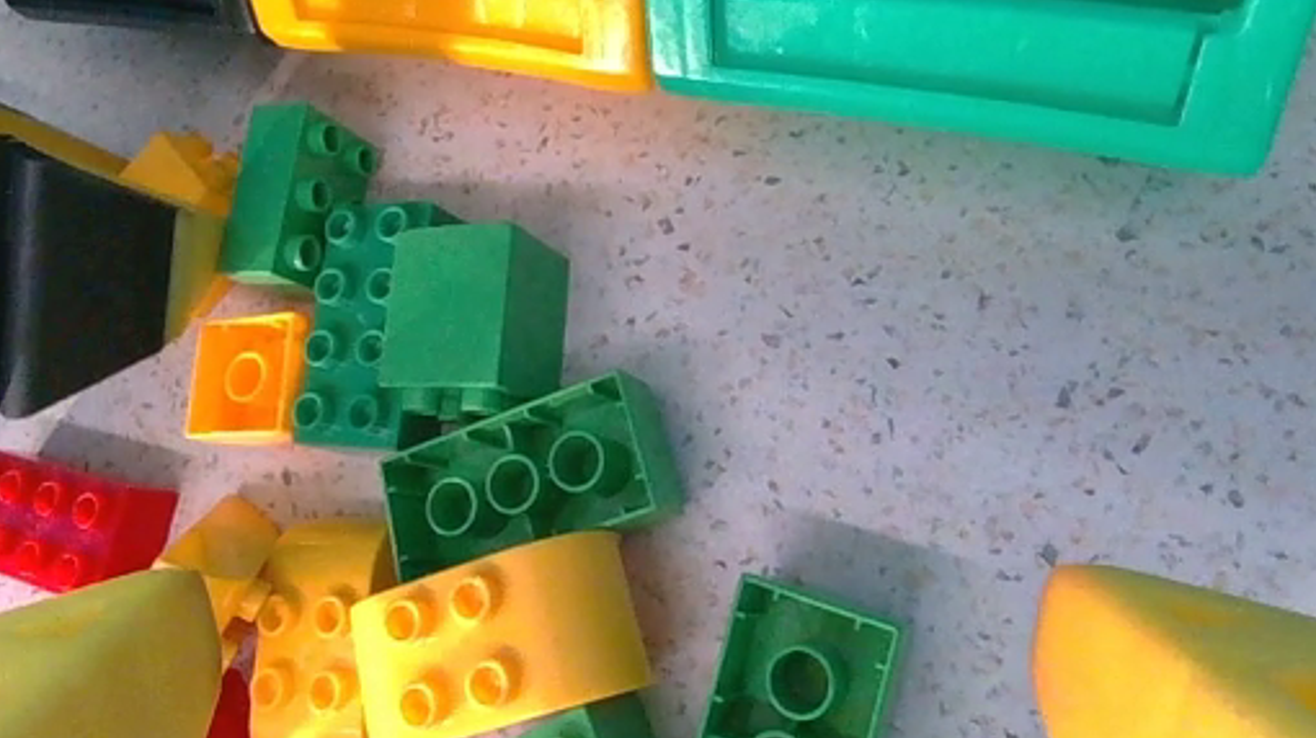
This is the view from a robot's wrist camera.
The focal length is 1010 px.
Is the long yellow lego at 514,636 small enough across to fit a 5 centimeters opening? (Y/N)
Y.
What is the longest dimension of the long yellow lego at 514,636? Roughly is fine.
~6 centimeters.
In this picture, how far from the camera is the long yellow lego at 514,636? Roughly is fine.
~19 centimeters.
